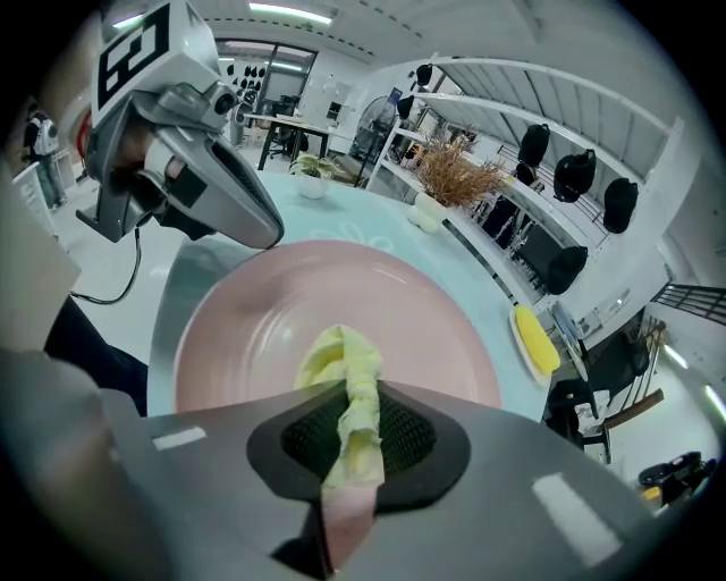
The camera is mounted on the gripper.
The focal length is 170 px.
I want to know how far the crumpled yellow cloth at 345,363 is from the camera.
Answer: 10.9 cm
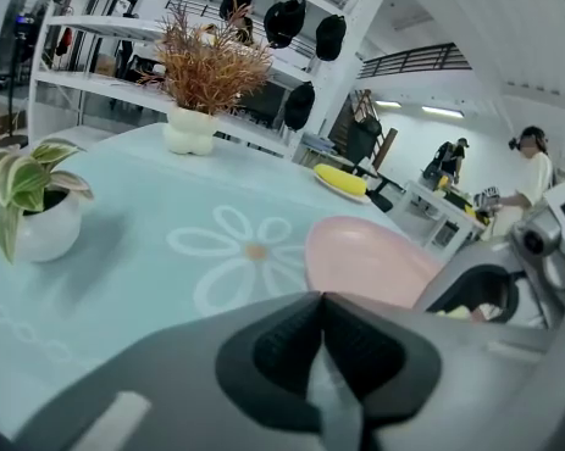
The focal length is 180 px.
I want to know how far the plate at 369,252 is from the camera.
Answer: 24.2 cm
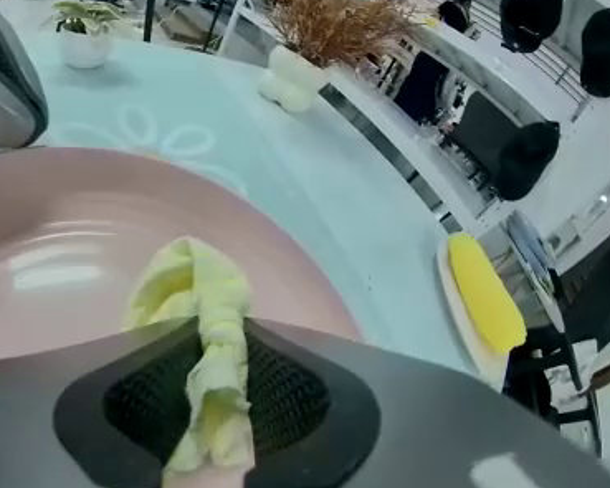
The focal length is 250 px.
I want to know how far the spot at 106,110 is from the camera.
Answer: 14.8 cm
